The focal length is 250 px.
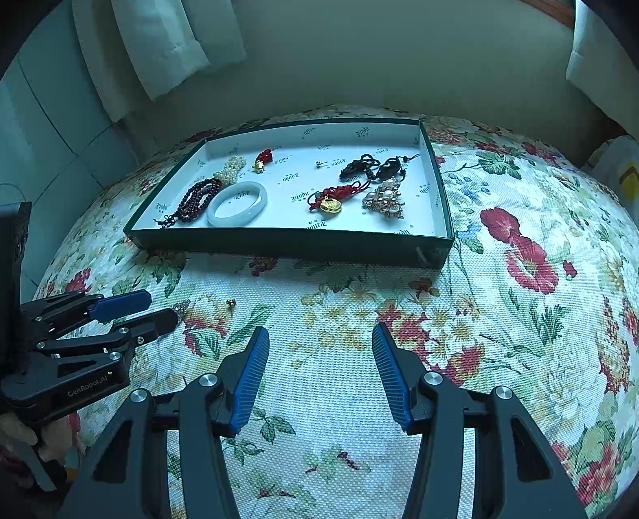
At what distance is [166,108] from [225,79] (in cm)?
22.4

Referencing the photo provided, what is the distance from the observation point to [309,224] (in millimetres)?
223

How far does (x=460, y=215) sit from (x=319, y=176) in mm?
155

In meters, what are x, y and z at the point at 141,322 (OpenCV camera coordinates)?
(-0.120, 0.041, 0.133)

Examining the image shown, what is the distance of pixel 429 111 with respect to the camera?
1.509 feet

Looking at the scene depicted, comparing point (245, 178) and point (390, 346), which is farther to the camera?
point (245, 178)

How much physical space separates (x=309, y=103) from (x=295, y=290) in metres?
0.502

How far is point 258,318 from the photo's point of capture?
0.174m

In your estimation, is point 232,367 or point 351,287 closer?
point 232,367

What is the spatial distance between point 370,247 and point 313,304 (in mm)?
56

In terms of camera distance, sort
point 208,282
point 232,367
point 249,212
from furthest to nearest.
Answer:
point 249,212
point 208,282
point 232,367

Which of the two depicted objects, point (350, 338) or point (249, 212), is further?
point (249, 212)

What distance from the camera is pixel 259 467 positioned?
4.24 inches

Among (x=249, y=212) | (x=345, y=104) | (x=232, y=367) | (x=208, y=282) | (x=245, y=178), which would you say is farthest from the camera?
(x=345, y=104)

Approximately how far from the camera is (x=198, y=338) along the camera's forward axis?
0.170 metres

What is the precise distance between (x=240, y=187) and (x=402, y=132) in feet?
0.708

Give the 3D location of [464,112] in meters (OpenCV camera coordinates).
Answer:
(0.336, -0.347, 0.436)

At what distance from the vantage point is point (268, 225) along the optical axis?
231 millimetres

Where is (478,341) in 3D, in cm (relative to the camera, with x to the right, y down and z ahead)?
(10.6, 5.4, 13.5)

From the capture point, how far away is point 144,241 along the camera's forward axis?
9.15 inches

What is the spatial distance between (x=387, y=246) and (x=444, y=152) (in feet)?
0.699

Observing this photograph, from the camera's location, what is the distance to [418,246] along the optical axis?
158 mm

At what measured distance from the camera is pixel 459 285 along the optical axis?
164 mm
